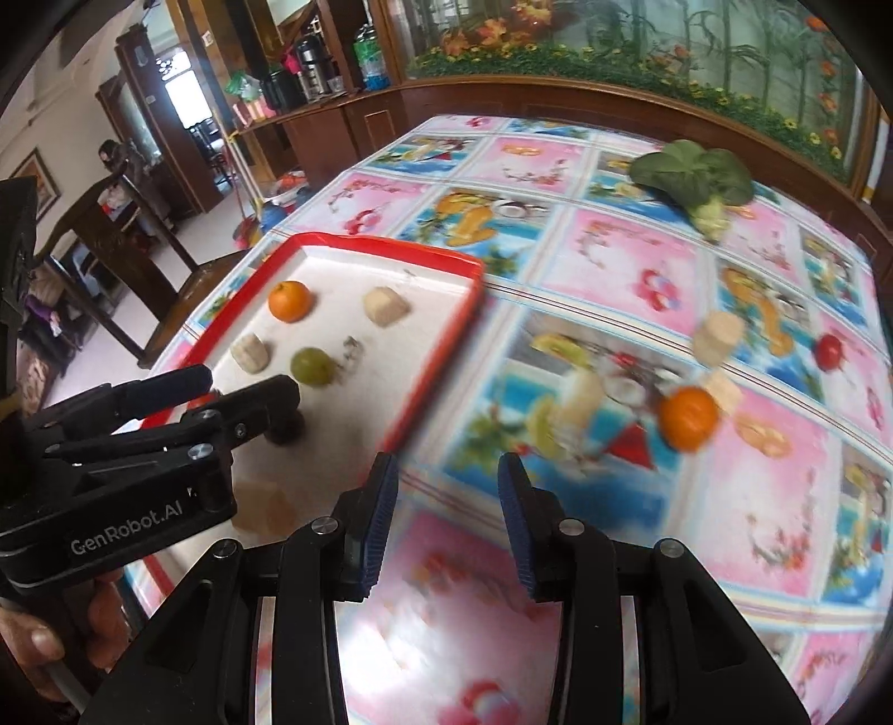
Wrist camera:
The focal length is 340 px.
Assuming they are the same real size, which would fill more of this camera's frame, the beige chunk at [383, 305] or the orange at [690, 414]?
Answer: the orange
From the camera's view, which of the two is not the leftmost: the beige chunk or the orange at [690, 414]?
Answer: the orange
Could the gripper sweep through the whole right half of the photo and hit the orange at [690, 414]?
Answer: yes
